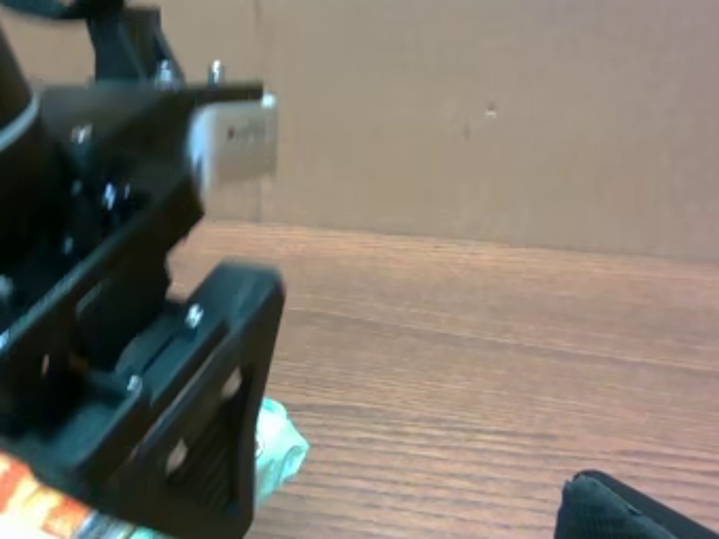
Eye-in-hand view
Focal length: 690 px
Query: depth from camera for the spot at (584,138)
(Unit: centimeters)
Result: 59.2
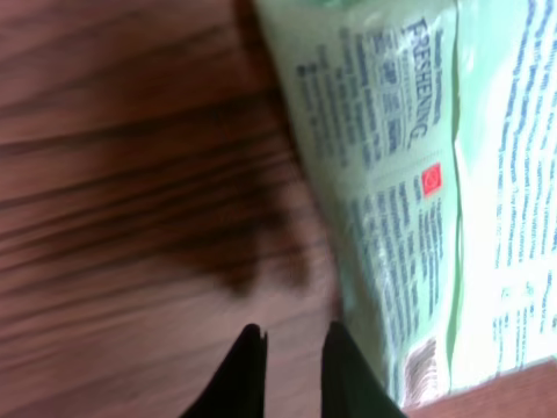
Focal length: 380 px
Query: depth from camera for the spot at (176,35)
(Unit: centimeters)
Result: 8.0
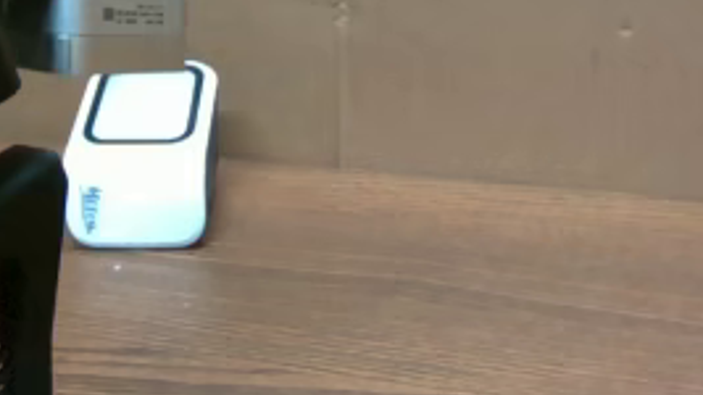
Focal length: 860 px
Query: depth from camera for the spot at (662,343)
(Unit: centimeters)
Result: 45.1
